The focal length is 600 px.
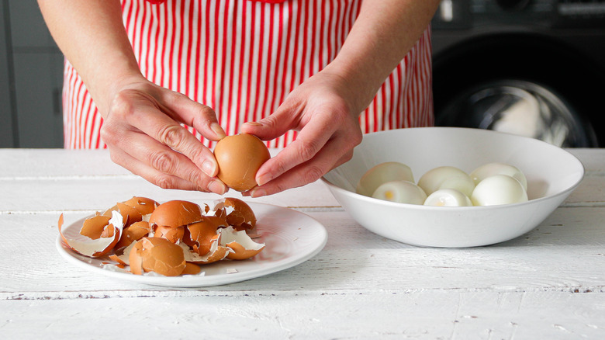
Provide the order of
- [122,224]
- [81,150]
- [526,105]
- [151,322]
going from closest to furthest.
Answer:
[151,322] < [122,224] < [81,150] < [526,105]

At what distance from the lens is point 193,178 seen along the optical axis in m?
0.72

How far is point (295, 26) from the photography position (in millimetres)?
1205

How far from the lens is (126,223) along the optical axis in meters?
0.70

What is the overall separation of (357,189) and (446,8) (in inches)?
57.7

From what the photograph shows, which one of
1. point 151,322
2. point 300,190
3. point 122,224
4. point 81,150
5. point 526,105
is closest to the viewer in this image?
point 151,322

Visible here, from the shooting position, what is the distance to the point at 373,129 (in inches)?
52.8

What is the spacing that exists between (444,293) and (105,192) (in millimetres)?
592

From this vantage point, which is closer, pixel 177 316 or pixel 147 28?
pixel 177 316

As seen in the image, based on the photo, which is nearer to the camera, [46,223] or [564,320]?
[564,320]

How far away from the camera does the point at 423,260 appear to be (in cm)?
70

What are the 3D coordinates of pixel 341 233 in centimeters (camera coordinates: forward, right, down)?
(79, 5, 8)

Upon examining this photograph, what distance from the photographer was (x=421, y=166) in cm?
96

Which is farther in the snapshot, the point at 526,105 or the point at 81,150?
the point at 526,105

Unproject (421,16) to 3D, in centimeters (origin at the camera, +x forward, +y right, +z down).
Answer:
(105, 21, -27)

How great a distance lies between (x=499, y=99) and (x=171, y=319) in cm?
186

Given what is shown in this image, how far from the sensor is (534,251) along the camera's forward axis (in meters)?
0.73

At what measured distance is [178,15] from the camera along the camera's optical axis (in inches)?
46.6

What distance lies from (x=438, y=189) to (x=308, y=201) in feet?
0.72

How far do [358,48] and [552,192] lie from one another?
346mm

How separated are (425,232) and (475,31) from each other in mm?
1569

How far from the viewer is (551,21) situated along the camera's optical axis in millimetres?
2082

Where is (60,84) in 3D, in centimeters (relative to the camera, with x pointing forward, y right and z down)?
(246, -99, -35)
